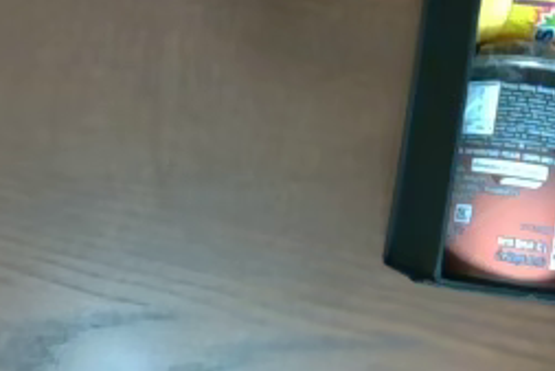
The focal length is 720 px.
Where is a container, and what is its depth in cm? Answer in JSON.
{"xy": [534, 84], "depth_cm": 30.9}
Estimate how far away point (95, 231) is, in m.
0.378
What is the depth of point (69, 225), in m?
0.377
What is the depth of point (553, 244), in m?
0.313
